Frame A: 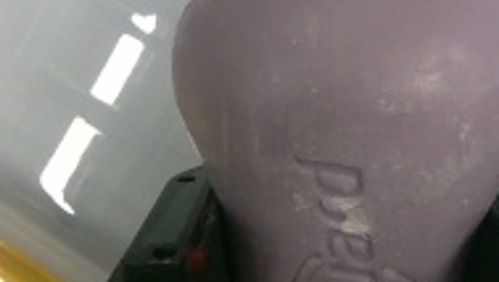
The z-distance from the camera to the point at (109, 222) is 7 inches.
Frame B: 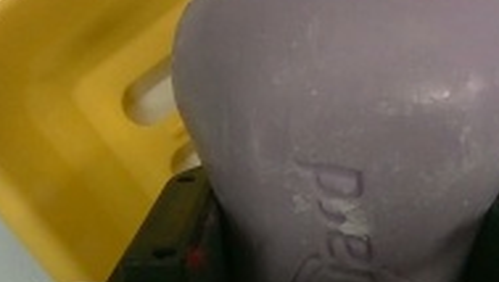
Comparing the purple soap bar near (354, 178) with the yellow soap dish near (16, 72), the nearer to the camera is the purple soap bar.
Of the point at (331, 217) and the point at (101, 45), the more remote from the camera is the point at (101, 45).
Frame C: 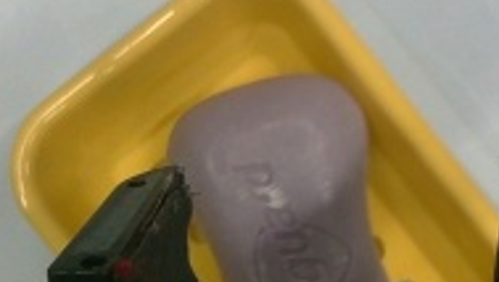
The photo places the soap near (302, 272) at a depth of 5 inches.
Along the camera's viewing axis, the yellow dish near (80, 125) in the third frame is 6 inches out.
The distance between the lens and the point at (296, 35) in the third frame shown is 6 inches.
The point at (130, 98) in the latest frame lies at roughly 6 inches from the camera.
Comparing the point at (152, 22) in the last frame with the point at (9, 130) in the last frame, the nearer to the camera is the point at (152, 22) in the last frame.
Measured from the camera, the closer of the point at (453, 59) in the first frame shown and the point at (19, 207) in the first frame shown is the point at (453, 59) in the first frame shown.
